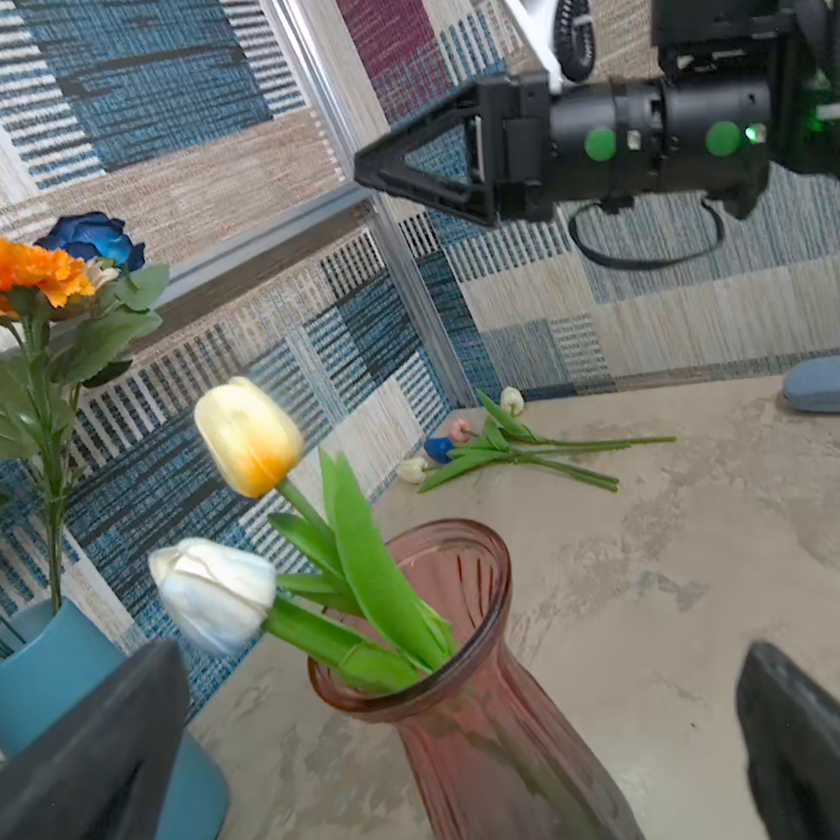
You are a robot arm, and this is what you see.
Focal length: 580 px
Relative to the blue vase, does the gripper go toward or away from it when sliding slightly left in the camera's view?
toward
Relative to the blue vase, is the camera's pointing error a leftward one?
no
